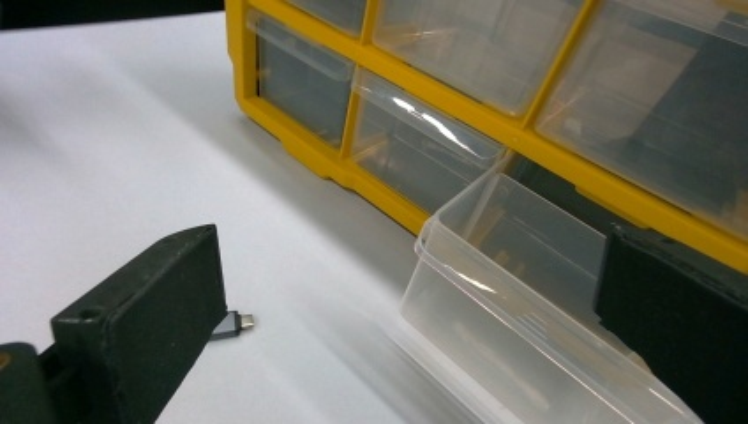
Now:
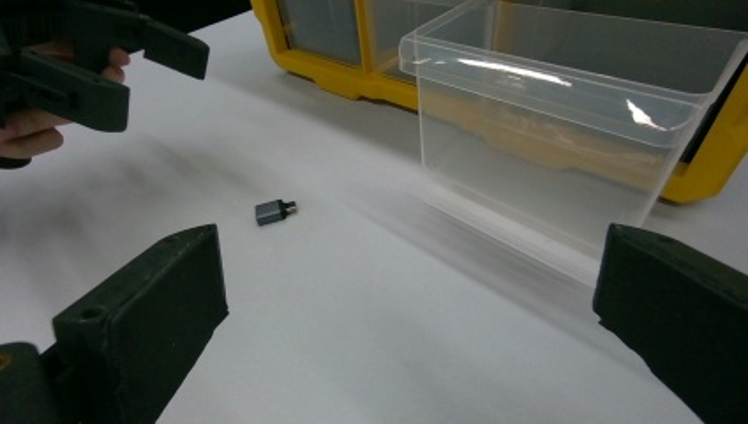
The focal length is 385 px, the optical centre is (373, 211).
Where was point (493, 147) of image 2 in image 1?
[480, 331]
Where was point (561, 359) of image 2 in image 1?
out of view
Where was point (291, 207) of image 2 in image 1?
[248, 323]
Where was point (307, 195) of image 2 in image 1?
[265, 305]
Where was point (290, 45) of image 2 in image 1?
[259, 91]
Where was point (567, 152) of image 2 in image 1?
[552, 368]
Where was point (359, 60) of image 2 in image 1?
[337, 143]
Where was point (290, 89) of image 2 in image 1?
[250, 141]
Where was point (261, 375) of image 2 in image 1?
out of view
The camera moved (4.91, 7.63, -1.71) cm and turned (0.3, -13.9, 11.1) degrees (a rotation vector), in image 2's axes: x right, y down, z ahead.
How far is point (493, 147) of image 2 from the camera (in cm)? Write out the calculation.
Match in image 1: (480, 331)
Lens distortion: small
With the camera's turn undone = (480, 331) rotated by (-0.3, 13.9, -11.1) degrees = (615, 312)
Parallax in y = 312 − 147 = 165 px
Pixels from centre = 312 − 211 = 101 px
Depth = (focal length × move down − pixels from centre × move ahead) / parallax = (385 × 7.63 − 101 × (-1.71)) / 165 = (2937.55 − (-172.71)) / 165 = 3110.26 / 165 = 18.9 cm
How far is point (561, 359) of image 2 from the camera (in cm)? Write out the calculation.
Match in image 1: out of view, so can't triangulate
Estimated depth ≈ 16.2 cm
